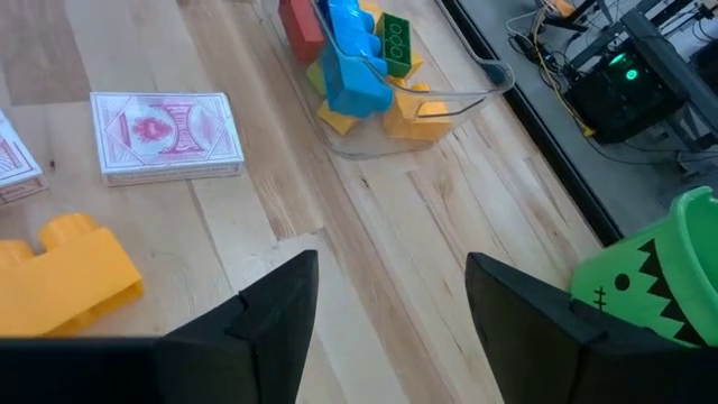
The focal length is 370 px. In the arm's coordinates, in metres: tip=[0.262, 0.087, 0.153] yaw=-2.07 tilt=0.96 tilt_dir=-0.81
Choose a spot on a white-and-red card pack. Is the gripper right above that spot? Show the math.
White-and-red card pack: pixel (165, 134)
Going straight down, the gripper lands at: (272, 350)
Gap right in the image ≈ -0.099 m
Gap up in the image ≈ 0.136 m
Image right, in the arm's axes = (cos(yaw), sin(yaw)) = (cos(-2.07), sin(-2.07)) = (-0.479, -0.878)
Image up, in the arm's axes = (-sin(yaw), cos(yaw)) = (0.878, -0.479)
Move = gap right × image right + gap up × image up = -0.099 × (-0.479, -0.878) + 0.136 × (0.878, -0.479) = (0.167, 0.022) m
New position = tip + move = (0.262, 0.087) + (0.167, 0.022) = (0.429, 0.109) m
Distance to move = √(0.167² + 0.022²) = 0.168 m
Lined up (within 0.02 m)? 0.168 ≥ 0.02, so no
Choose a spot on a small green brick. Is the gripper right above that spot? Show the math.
Small green brick: pixel (393, 27)
Going straight down, the gripper lands at: (272, 350)
Gap right in the image ≈ 0.073 m
Gap up in the image ≈ 0.312 m
Image right, in the arm's axes = (cos(yaw), sin(yaw)) = (cos(-2.07), sin(-2.07)) = (-0.479, -0.878)
Image up, in the arm's axes = (-sin(yaw), cos(yaw)) = (0.878, -0.479)
Move = gap right × image right + gap up × image up = 0.073 × (-0.479, -0.878) + 0.312 × (0.878, -0.479) = (0.239, -0.214) m
New position = tip + move = (0.262, 0.087) + (0.239, -0.214) = (0.501, -0.127) m
Distance to move = √(0.239² + (-0.214)²) = 0.321 m
Lined up (within 0.02 m)? 0.321 ≥ 0.02, so no
